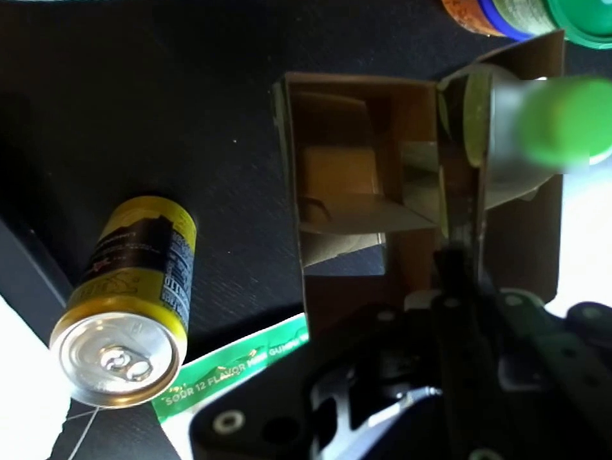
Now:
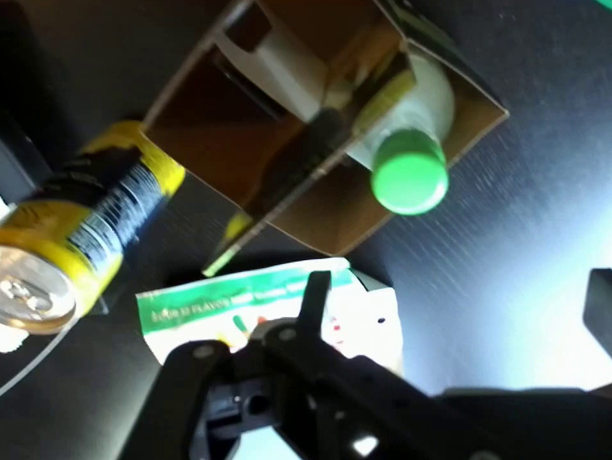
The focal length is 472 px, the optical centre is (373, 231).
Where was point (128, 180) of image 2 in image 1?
[174, 246]
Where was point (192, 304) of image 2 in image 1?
[208, 377]
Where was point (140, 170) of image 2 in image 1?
[177, 236]
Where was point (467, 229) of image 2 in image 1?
hidden
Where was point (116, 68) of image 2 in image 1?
[126, 148]
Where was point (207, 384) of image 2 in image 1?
on the gripper
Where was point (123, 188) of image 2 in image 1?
[174, 253]
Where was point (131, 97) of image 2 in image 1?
[140, 174]
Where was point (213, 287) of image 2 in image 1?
[230, 352]
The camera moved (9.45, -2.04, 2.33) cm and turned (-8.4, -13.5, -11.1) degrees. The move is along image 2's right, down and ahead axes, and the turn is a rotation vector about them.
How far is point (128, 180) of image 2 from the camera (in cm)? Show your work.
In image 1: (174, 246)
Lens distortion: small
Corrected for the turn = (174, 246) rotated by (8.4, 13.5, 11.1) degrees = (301, 152)
Disparity in x = 301 - 128 = 173 px
Pixels from centre = 301 - 373 = -72 px
Depth = (focal length * move right - pixels from centre * move ahead) / disparity = (472 * 9.45 - (-72) * 2.33) / 173 = (4460.4 - (-167.76)) / 173 = 4628.16 / 173 = 26.8 cm
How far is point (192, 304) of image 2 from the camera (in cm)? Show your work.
In image 1: (208, 377)
Lens distortion: small
Corrected for the turn = (208, 377) rotated by (8.4, 13.5, 11.1) degrees = (312, 277)
Disparity in x = 312 - 192 = 120 px
Pixels from centre = 312 - 373 = -61 px
Depth = (focal length * move right - pixels from centre * move ahead) / disparity = (472 * 9.45 - (-61) * 2.33) / 120 = (4460.4 - (-142.13)) / 120 = 4602.53 / 120 = 38.4 cm
